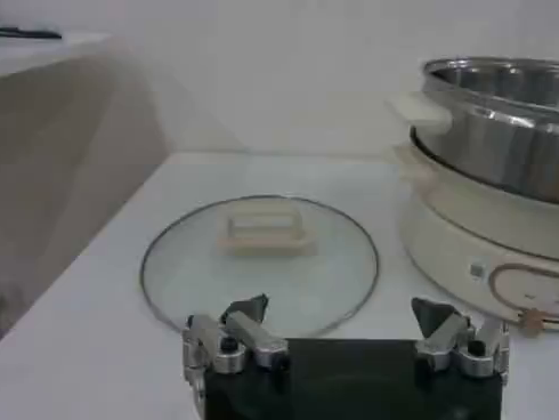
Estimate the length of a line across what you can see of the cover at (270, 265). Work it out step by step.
Real span ≈ 28.8 cm
Edge pixels: (145, 255), (378, 274)
Span in the image = √((378 - 145)² + (274 - 255)²) = 234 px
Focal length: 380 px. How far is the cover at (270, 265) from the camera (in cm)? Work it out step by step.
Depth = focal length × real span / span in the image = 380 × 28.8 / 234 = 46.8 cm
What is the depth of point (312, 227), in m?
0.533
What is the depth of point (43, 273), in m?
0.947
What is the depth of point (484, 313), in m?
0.401
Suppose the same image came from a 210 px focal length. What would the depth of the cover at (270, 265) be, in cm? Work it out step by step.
Depth = focal length × real span / span in the image = 210 × 28.8 / 234 = 25.8 cm
